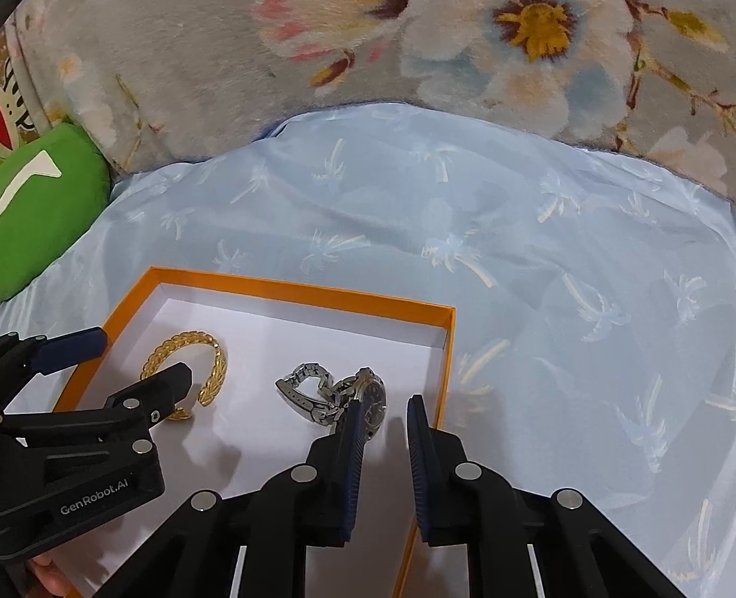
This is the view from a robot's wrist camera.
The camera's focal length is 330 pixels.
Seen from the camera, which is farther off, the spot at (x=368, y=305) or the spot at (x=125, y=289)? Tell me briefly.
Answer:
Looks like the spot at (x=125, y=289).
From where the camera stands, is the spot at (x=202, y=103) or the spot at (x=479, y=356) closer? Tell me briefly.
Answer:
the spot at (x=479, y=356)
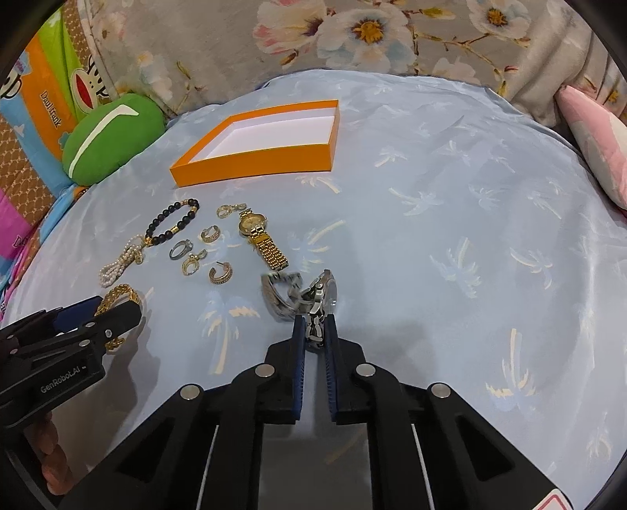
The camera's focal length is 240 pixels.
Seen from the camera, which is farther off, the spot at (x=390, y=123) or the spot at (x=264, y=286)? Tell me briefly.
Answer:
Looks like the spot at (x=390, y=123).
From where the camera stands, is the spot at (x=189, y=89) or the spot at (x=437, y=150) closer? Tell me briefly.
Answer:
the spot at (x=437, y=150)
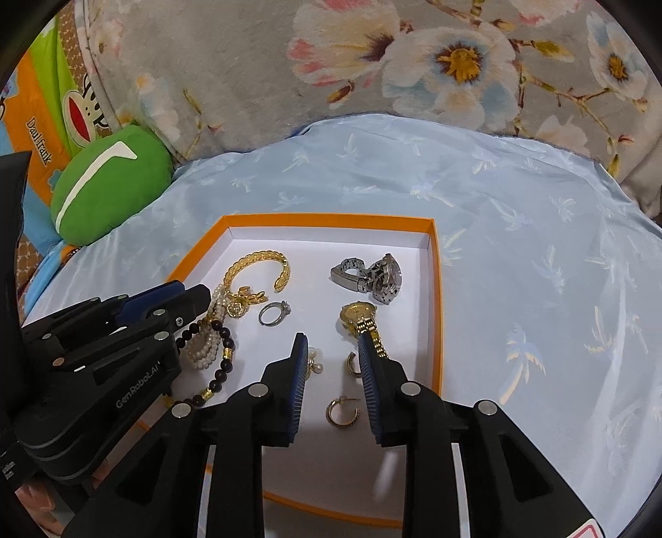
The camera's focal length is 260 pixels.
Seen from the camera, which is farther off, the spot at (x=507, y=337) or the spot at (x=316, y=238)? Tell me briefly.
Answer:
Looks like the spot at (x=316, y=238).
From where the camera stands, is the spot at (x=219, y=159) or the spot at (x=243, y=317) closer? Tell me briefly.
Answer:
the spot at (x=243, y=317)
